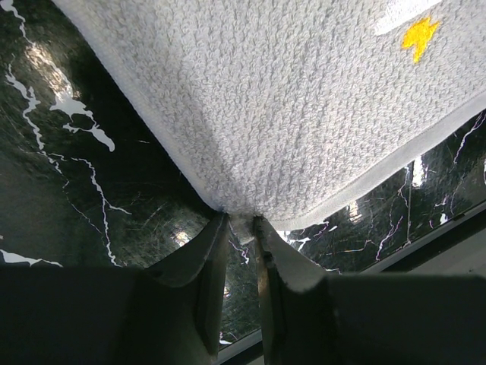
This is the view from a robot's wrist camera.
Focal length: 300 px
What is the current distance between the fingertips and the towel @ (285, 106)?
A. 11.5 cm B. 6.2 cm
=> B.
